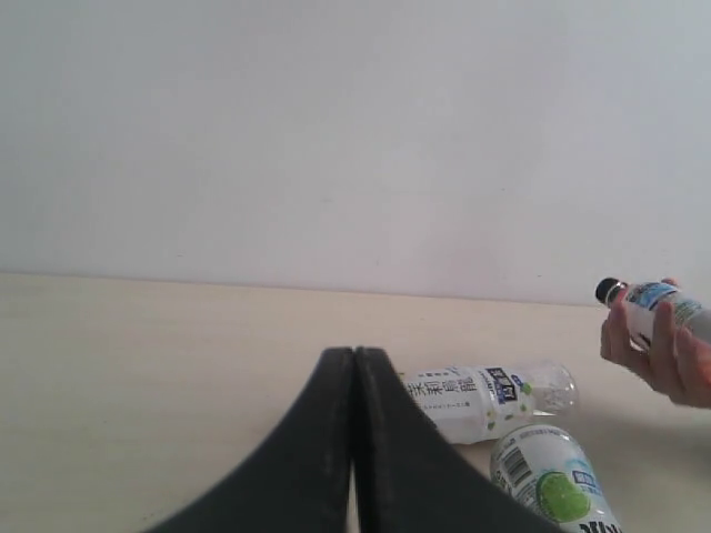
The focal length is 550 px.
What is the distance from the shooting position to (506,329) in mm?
710

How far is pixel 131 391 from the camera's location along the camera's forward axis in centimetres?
47.2

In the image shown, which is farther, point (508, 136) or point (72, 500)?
point (508, 136)

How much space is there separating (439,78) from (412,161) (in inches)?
4.02

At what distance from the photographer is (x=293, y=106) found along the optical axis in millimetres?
616

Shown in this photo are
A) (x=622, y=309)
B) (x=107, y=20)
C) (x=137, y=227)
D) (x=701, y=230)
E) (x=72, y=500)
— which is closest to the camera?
(x=72, y=500)

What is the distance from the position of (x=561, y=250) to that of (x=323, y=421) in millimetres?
762

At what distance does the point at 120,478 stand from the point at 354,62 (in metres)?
0.458

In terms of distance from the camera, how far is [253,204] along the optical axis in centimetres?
65.7

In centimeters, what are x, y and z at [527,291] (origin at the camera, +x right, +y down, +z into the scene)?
(25.5, 7.3, 80.3)

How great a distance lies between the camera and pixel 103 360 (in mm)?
506

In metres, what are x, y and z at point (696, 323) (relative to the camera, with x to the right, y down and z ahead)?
(0.246, 0.059, 0.396)

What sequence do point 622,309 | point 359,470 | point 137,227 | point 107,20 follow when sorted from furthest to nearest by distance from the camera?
point 137,227, point 107,20, point 622,309, point 359,470

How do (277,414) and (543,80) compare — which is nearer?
(277,414)

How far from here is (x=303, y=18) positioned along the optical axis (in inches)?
22.76

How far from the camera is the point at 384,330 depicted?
651mm

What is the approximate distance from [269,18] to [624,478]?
548 millimetres

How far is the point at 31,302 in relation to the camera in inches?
22.86

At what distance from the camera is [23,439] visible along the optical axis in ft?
1.322

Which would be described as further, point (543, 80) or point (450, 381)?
point (543, 80)

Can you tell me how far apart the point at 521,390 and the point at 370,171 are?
1.038 feet

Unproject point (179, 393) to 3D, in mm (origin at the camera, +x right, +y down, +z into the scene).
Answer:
(-152, 132, 480)

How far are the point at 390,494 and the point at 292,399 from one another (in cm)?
45.1
